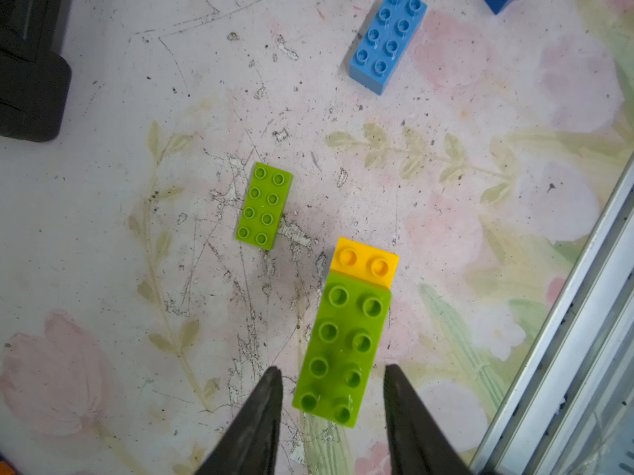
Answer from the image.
Should the robot shift its gripper right or left to close the space between the gripper and the yellow brick at pixel <360, 261>?
(A) right
(B) left
A
Does the distance between the green building block at pixel <352, 310> and the gripper's forward line exceed 0.84 inches?
(A) No
(B) Yes
A
